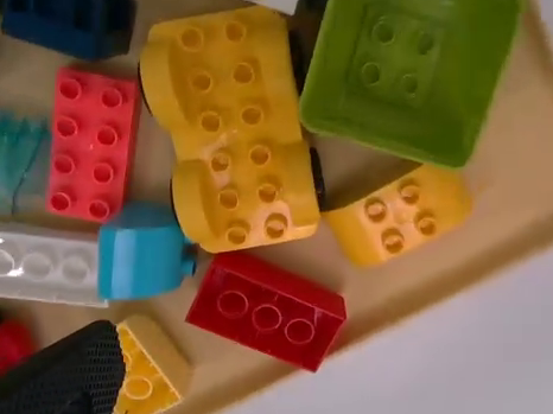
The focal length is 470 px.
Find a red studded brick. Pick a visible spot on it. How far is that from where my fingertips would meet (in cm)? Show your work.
Where the fingertips would meet: at (344, 344), depth ≈ 9.5 cm
Red studded brick: at (91, 144), depth ≈ 19.4 cm
Forward = object depth - fingertip depth = 19.4 - 9.5 = 9.9 cm
Right of the fingertips ≈ -10.6 cm
Down from the fingertips ≈ -4.8 cm
Distance = √(forward² + right² + down²) = √(9.9² + (-10.6)² + (-4.8)²) = 15.3 cm
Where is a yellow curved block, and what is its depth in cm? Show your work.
Pixel: (401, 212)
Opposite edges: (341, 245), (463, 184)
Apparent size = √((463 - 341)² + (245 - 184)²) = 136 px
Actual size ≈ 6.1 cm
Distance from the camera = focal length × actual size / apparent size = 470 × 6.1 / 136 = 21.1 cm
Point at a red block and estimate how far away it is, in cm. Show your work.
Pixel: (267, 312)
Opposite edges: (202, 282), (336, 336)
Apparent size = √((336 - 202)² + (336 - 282)²) = 144 px
Actual size ≈ 6.5 cm
Distance from the camera = focal length × actual size / apparent size = 470 × 6.5 / 144 = 21.2 cm
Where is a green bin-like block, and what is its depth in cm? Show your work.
Pixel: (413, 51)
Opposite edges: (319, 28), (498, 80)
Apparent size = √((498 - 319)² + (80 - 28)²) = 186 px
Actual size ≈ 6.5 cm
Distance from the camera = focal length × actual size / apparent size = 470 × 6.5 / 186 = 16.4 cm
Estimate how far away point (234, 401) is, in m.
0.238
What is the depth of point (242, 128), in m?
0.186
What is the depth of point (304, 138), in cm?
19.5
